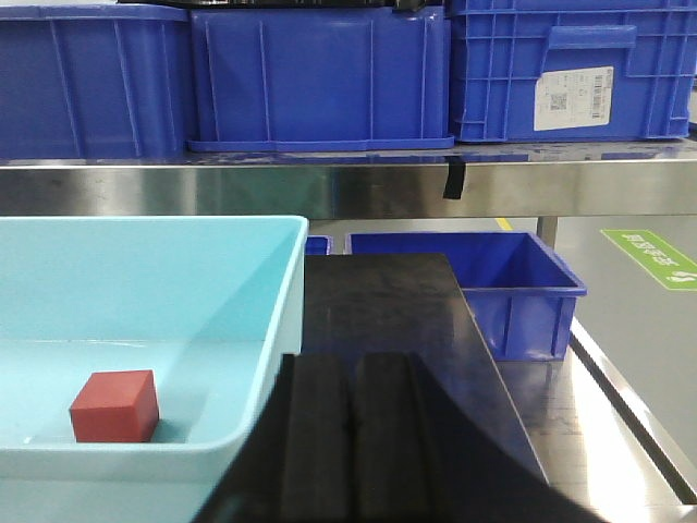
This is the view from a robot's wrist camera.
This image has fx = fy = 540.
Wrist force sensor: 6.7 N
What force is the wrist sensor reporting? The wrist force sensor reports 6.7 N.
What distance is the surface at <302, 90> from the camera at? 690 mm.
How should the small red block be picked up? Grip opposite sides gently, lift straight up.
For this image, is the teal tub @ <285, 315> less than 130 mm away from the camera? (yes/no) No.
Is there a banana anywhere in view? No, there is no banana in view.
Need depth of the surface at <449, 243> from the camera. 1224 mm.
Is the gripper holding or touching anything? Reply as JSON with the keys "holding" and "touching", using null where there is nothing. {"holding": null, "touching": null}
